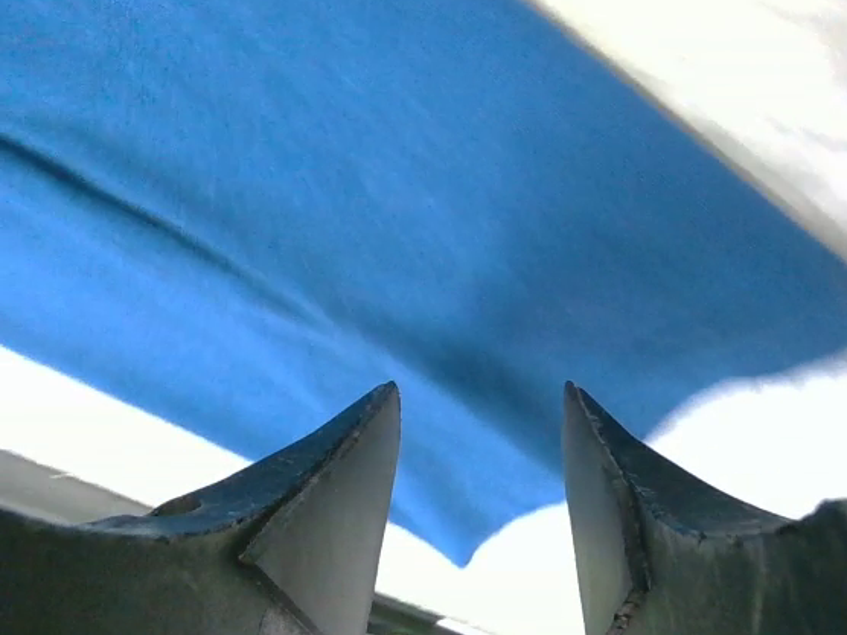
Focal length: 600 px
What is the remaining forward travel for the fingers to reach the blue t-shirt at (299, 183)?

0.038 metres.

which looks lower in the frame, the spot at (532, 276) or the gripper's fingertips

The gripper's fingertips.

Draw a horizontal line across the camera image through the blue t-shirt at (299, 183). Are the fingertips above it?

No.

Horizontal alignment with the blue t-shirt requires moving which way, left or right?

Left.

